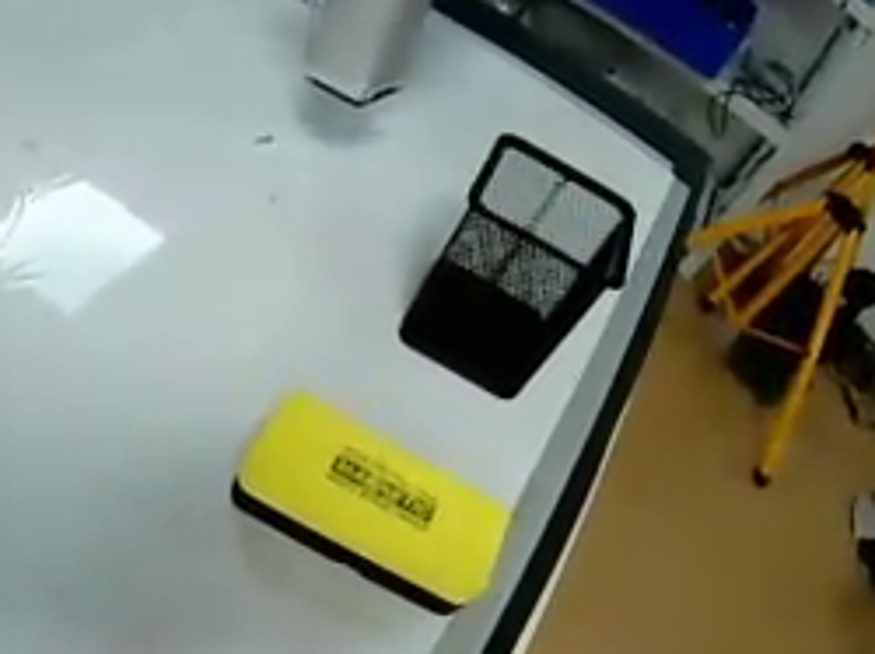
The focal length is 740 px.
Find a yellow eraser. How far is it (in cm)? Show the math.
Pixel: (327, 480)
Edges: (257, 442), (493, 573)
Apparent size = √((493 - 257)² + (573 - 442)²) = 270 px
Actual size ≈ 10.8 cm
Distance from the camera = focal length × actual size / apparent size = 740 × 10.8 / 270 = 29.6 cm
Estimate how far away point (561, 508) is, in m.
0.364
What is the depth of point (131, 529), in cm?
28.1
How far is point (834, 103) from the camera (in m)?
1.736
